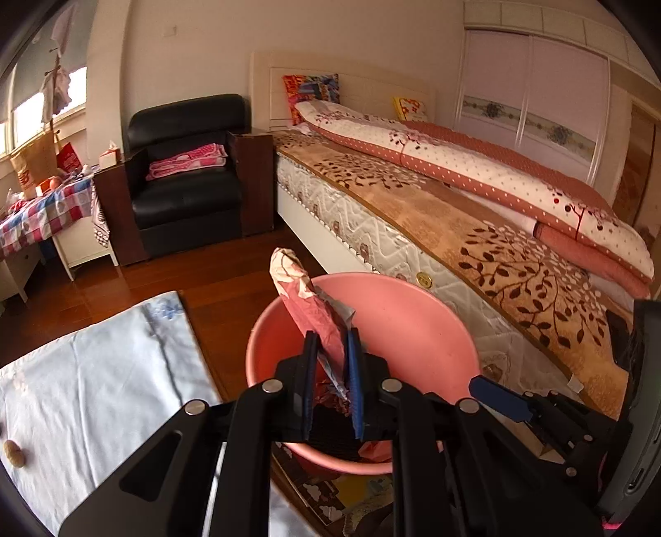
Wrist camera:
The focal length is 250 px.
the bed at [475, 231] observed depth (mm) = 484
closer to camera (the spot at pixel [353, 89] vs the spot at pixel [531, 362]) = spot at pixel [531, 362]
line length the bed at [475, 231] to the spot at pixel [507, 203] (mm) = 167
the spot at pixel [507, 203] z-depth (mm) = 518
